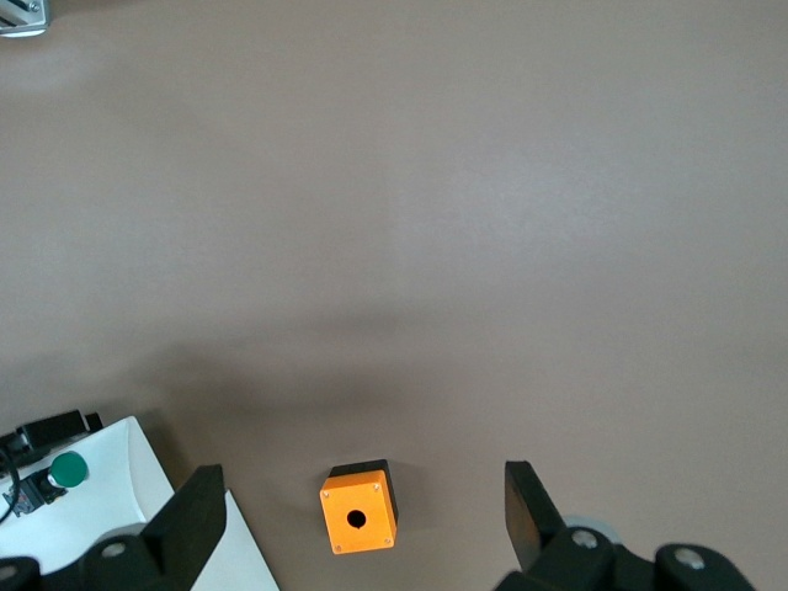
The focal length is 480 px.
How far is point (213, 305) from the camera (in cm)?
59.4
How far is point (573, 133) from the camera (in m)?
0.528
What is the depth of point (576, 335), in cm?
54.9
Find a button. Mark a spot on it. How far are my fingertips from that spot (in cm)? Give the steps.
Where the fingertips would meet: at (365, 470), depth ≈ 16.4 cm
Button: at (69, 467), depth ≈ 52.0 cm
Forward = object depth - fingertip depth = 52.0 - 16.4 = 35.6 cm
Right of the fingertips ≈ -35.0 cm
Down from the fingertips ≈ 12.8 cm
Distance = √(forward² + right² + down²) = √(35.6² + (-35.0)² + 12.8²) = 51.5 cm
